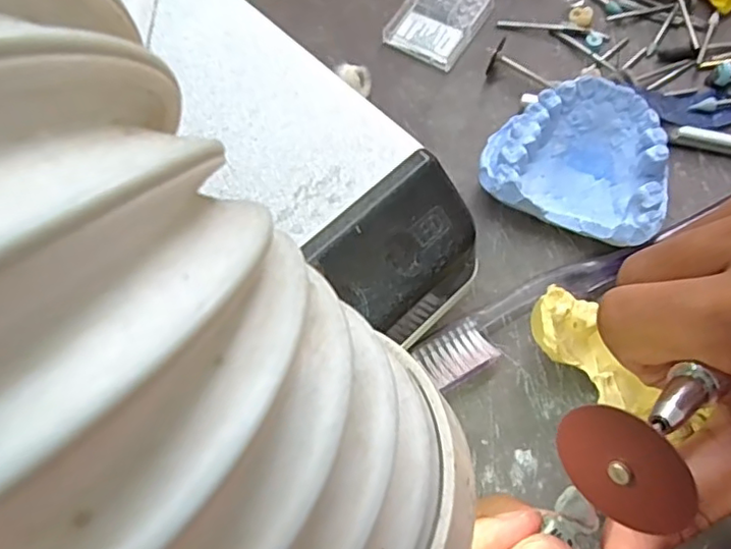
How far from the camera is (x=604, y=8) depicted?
0.285 meters

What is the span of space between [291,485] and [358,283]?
113 mm

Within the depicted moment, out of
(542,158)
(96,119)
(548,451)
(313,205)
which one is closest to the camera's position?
(96,119)

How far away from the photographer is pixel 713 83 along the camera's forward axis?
0.262 metres

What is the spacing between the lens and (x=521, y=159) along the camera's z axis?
229 millimetres

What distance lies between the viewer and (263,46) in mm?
202

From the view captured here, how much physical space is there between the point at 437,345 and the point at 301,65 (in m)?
0.099

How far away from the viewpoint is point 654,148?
22.0 centimetres

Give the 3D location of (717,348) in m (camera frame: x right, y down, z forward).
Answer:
(0.080, 0.017, 0.130)

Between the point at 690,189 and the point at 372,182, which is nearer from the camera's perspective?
the point at 372,182

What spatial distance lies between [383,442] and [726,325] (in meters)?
0.094

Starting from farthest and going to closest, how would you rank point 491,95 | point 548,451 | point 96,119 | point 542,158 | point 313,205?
point 491,95 > point 542,158 > point 548,451 > point 313,205 > point 96,119

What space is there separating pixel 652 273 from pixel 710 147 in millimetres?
125

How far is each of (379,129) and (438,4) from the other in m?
0.135

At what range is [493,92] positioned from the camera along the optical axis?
0.892 feet

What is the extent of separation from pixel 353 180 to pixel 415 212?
1.9 centimetres

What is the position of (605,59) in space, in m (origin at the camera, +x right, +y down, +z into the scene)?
(0.107, -0.095, 0.271)

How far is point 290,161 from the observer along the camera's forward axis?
0.182 metres

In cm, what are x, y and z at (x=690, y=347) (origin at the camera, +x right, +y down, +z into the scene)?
(7.6, 1.7, 13.5)

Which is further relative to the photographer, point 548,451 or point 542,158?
point 542,158

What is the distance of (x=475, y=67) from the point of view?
27.7 cm

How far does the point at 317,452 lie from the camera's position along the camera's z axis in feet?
0.210

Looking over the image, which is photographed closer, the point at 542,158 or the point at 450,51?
the point at 542,158
